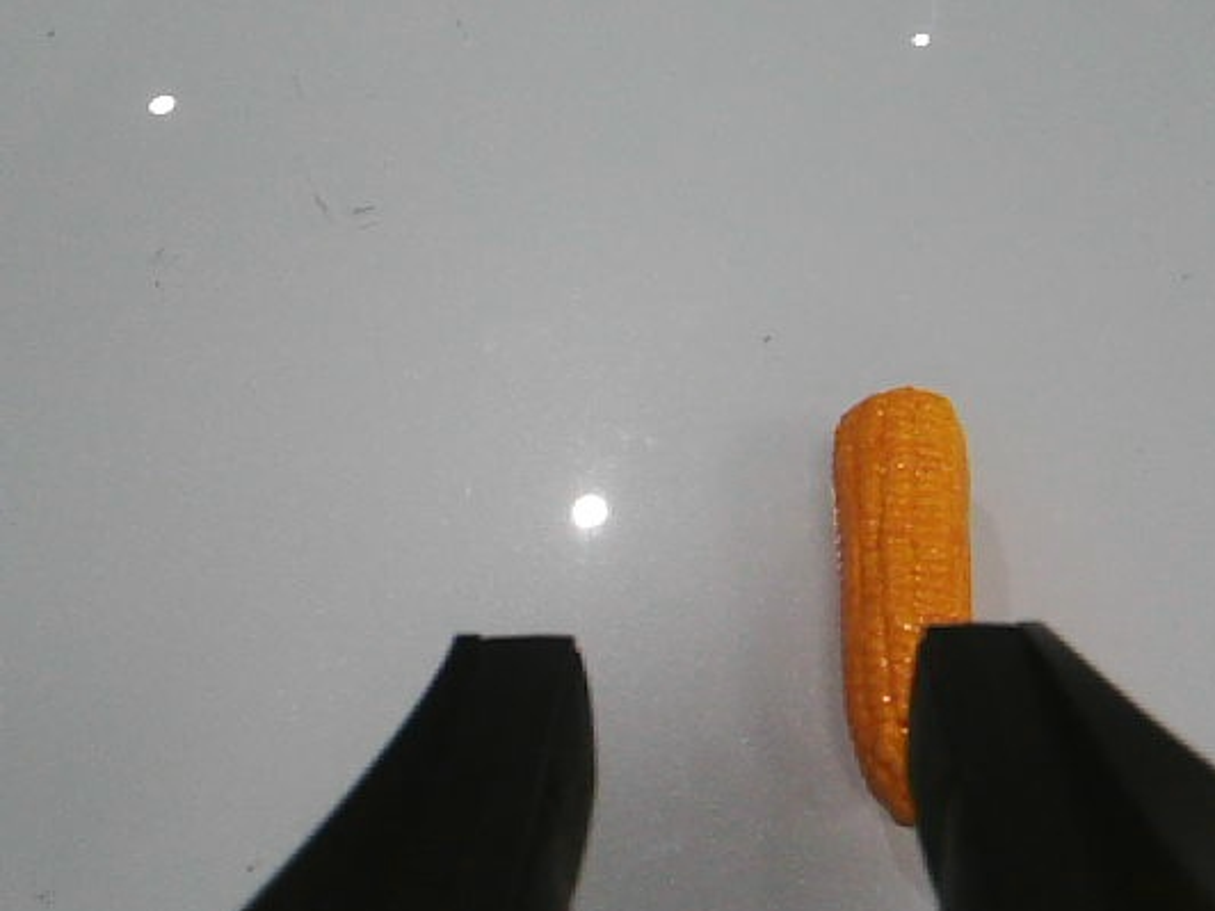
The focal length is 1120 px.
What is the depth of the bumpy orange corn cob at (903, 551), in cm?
34.1
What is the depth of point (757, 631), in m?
0.37
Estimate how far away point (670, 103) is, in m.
0.52
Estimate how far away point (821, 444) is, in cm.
40.8
